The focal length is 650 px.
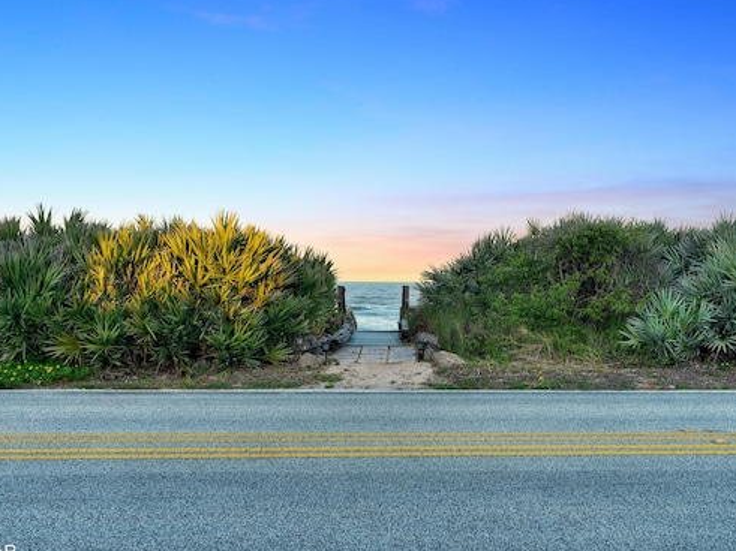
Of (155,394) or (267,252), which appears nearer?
(155,394)

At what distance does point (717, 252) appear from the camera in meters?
13.9

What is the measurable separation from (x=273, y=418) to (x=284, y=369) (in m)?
3.56

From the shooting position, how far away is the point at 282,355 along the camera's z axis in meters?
12.1

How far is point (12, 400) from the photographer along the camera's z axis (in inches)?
380

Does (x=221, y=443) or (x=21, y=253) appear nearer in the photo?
(x=221, y=443)

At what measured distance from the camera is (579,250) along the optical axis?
14.8m

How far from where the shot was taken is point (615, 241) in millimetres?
14843

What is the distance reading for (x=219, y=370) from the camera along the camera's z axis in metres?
11.7

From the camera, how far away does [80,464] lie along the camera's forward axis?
6.34m

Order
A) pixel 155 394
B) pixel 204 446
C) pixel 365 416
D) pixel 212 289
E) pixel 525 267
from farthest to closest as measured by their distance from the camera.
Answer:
pixel 525 267, pixel 212 289, pixel 155 394, pixel 365 416, pixel 204 446

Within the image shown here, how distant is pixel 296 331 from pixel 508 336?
15.1 feet

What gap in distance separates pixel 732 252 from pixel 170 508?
1278 cm

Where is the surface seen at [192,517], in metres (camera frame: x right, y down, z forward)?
(-1.35, 1.86, 5.08)

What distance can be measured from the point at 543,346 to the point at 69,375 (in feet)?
29.4

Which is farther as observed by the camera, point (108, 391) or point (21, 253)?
point (21, 253)

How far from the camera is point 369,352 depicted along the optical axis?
14.0m

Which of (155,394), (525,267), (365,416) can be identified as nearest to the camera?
(365,416)

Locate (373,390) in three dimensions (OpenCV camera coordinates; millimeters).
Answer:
(94, 1794, 10276)

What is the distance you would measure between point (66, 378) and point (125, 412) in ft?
10.1

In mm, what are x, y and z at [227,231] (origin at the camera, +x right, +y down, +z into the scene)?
(-2747, -863, 12763)

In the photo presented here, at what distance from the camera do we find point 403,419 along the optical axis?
27.1 ft

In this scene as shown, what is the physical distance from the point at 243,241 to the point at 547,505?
30.6 ft
